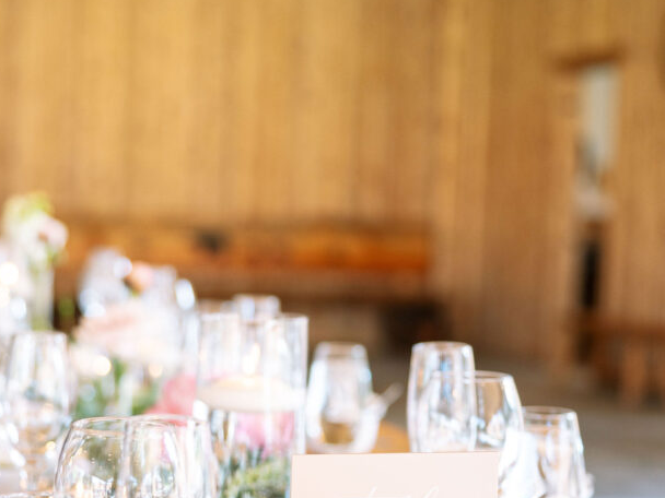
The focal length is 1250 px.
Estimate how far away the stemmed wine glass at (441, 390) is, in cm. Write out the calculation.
Opposite edges: (439, 341), (441, 452)
Actual size ≈ 11.0 cm
Apparent size = sqrt((441 - 439)^2 + (452 - 341)^2) = 111 px
Distance = focal length * actual size / apparent size = 1250 * 11.0 / 111 = 123.9 cm
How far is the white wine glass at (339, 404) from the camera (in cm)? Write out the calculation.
Opposite edges: (343, 343), (343, 453)
Actual size ≈ 15.3 cm
Apparent size = 453 - 343 = 110 px
Distance = focal length * actual size / apparent size = 1250 * 15.3 / 110 = 173.9 cm
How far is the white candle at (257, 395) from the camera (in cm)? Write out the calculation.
Opposite edges: (197, 394), (302, 394)
Actual size ≈ 10.9 cm
Apparent size = 302 - 197 = 105 px
Distance = focal length * actual size / apparent size = 1250 * 10.9 / 105 = 129.8 cm
